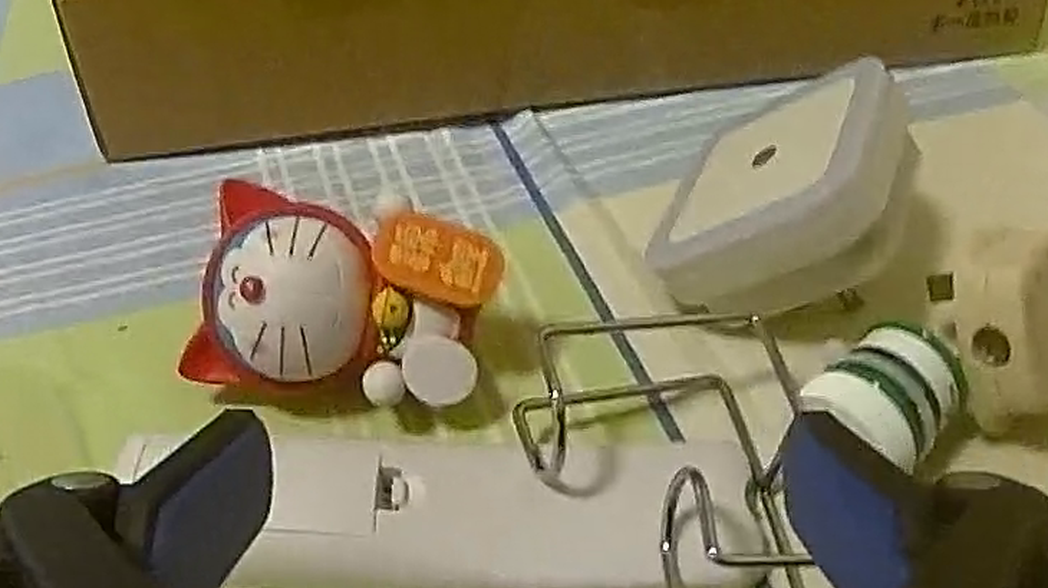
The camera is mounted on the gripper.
Suppose the green-striped cap @ (892, 385) is rotated so it points at the white remote. Does it then point left or right in the camera's view?
A. right
B. left
B
After the white remote and the green-striped cap @ (892, 385) trade places, the green-striped cap @ (892, 385) ends up on which side of where it started in the image, left or right?
A. right
B. left
B
Compared with the spot now at the image centre, does the square white case @ (781, 191) slip out of the picture earlier or later when the camera turns right?
A. later
B. earlier
A
